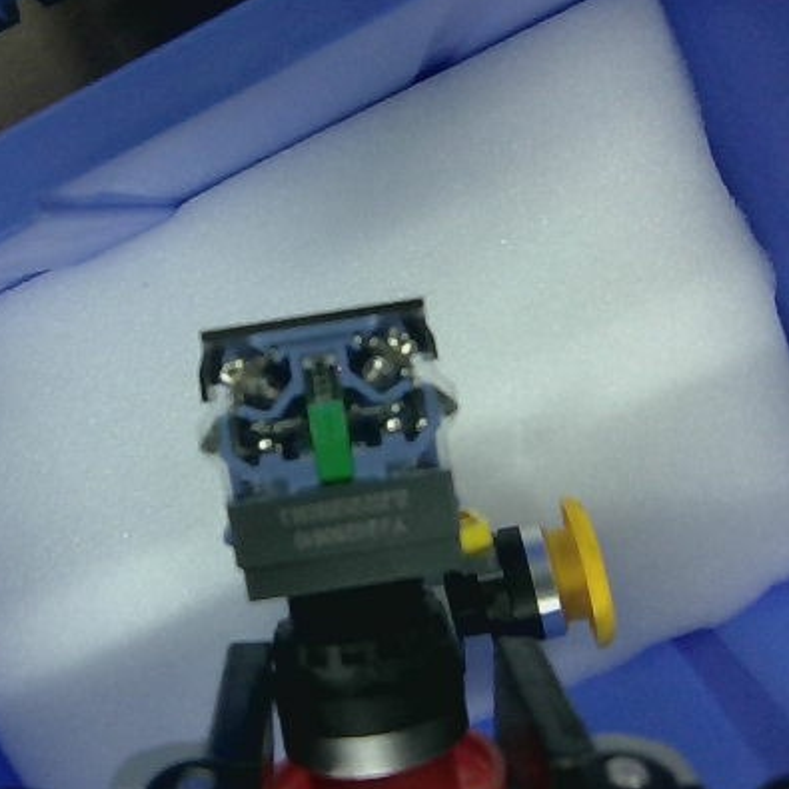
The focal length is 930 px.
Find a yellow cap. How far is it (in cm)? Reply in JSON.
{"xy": [574, 550], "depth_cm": 22.3}
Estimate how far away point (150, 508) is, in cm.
26.5
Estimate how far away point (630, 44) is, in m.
0.24
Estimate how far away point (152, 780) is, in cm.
11.4
